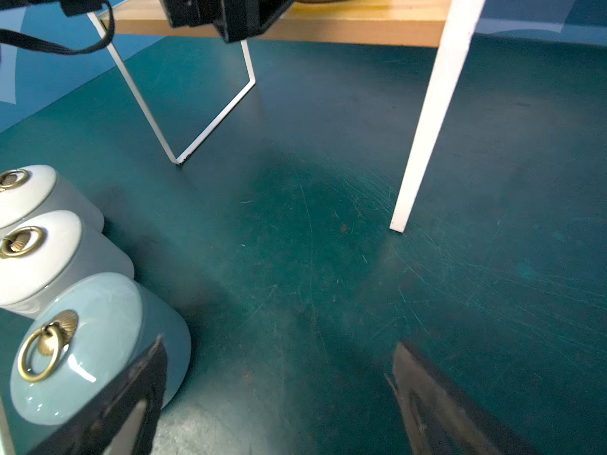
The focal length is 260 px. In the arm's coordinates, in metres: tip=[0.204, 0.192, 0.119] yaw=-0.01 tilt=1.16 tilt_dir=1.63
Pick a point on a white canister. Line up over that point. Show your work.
White canister: pixel (54, 250)
Where the gripper would land: (300, 399)
Gap right in the image ≈ -0.171 m
Gap up in the image ≈ 0.077 m
Image right, in the arm's axes = (cos(yaw), sin(yaw)) = (cos(-0.01), sin(-0.01)) = (1.000, -0.010)
Image up, in the arm's axes = (-sin(yaw), cos(yaw)) = (0.010, 1.000)
Move = gap right × image right + gap up × image up = -0.171 × (1.000, -0.010) + 0.077 × (0.010, 1.000) = (-0.170, 0.079) m
Target = tip + move = (0.204, 0.192) + (-0.170, 0.079) = (0.034, 0.271) m
Distance to move = √((-0.170)² + 0.079²) = 0.187 m
Already lined up (within 0.02 m)? 0.187 ≥ 0.02, so no
